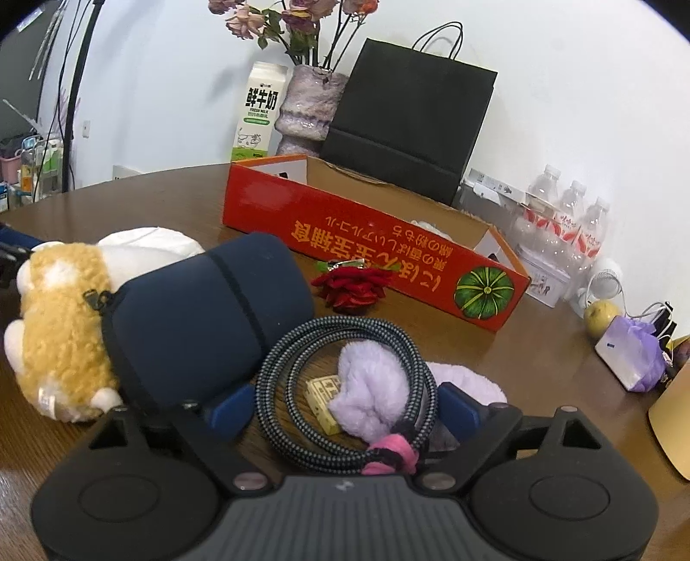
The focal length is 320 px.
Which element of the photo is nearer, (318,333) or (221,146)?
(318,333)

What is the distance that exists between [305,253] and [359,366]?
0.198 meters

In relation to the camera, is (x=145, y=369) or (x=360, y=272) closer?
(x=145, y=369)

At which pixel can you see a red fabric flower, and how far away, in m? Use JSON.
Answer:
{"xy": [352, 289], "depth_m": 0.239}

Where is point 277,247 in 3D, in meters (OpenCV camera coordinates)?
(-0.045, -0.042, 0.204)

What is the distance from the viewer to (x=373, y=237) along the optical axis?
29.5 centimetres

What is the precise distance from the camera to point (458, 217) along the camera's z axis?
0.472m

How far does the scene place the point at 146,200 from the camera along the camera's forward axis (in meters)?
0.341

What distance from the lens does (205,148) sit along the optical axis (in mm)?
766

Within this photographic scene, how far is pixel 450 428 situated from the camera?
11.7 cm

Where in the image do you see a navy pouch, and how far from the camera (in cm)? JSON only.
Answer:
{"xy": [194, 315], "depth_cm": 13.3}

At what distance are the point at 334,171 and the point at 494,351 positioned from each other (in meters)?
0.371

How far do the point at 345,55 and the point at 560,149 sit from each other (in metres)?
0.488

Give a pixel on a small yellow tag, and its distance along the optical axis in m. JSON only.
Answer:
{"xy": [321, 395], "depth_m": 0.157}

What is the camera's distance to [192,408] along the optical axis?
91mm

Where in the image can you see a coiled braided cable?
(298, 350)

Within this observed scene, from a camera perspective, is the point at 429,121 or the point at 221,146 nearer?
the point at 429,121

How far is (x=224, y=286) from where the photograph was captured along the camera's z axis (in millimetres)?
151

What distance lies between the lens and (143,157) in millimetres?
870

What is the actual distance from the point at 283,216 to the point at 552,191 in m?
0.506

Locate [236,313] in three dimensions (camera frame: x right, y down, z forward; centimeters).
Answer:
(-5.4, 0.1, 15.2)
